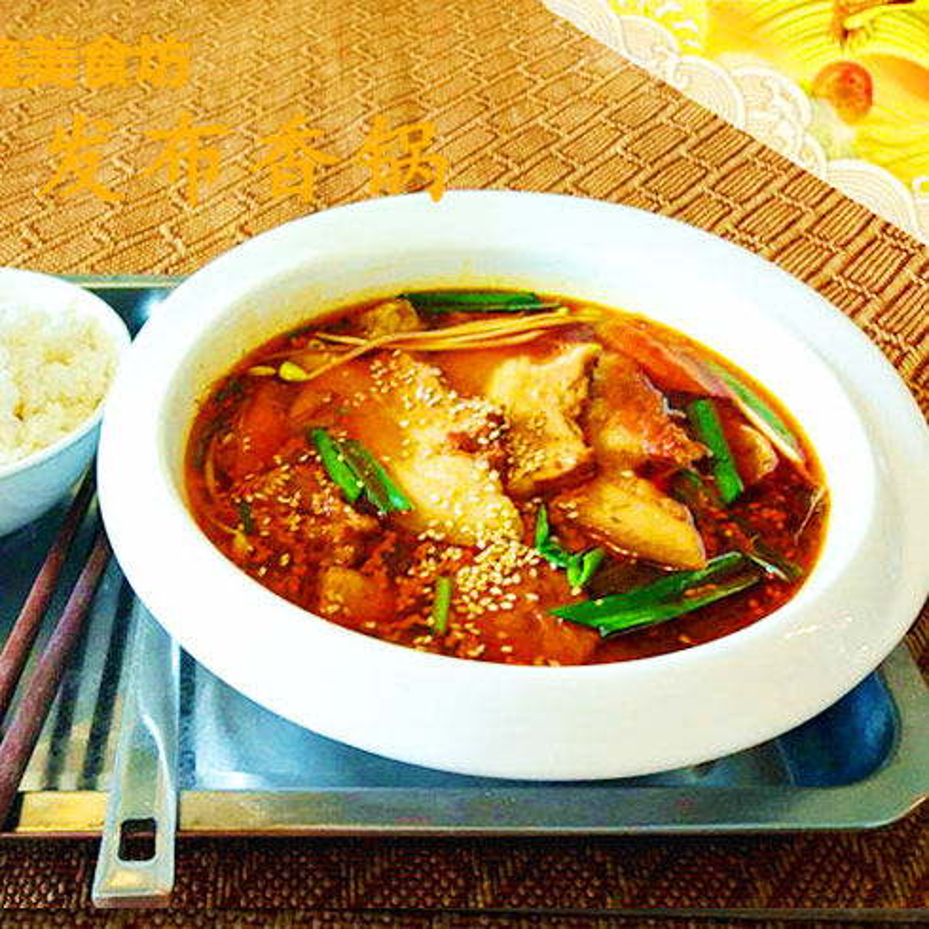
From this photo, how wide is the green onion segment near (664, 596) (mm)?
11 millimetres
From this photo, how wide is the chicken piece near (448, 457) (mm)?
32 millimetres
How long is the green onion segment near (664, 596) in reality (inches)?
2.2 inches
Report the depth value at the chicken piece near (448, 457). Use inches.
17.1 inches
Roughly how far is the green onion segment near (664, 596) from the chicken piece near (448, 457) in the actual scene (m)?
0.071 metres
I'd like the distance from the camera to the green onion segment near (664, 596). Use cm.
41.5 centimetres
